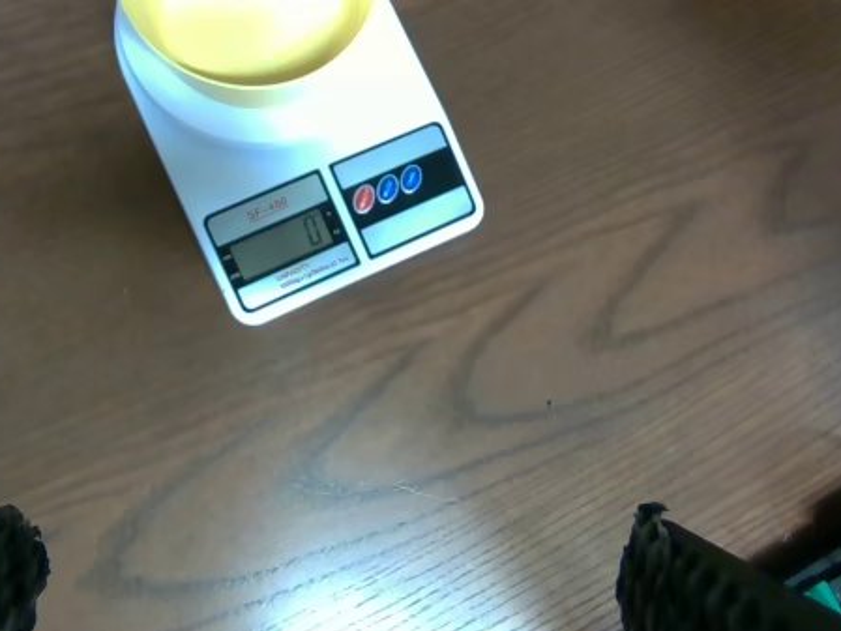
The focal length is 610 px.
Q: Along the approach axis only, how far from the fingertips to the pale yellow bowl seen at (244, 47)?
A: Close to 10.7 inches.
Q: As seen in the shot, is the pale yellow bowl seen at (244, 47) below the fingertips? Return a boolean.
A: False.
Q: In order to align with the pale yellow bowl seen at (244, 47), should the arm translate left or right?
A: Going by the photo, left.
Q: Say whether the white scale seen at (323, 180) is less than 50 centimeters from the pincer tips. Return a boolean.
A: True
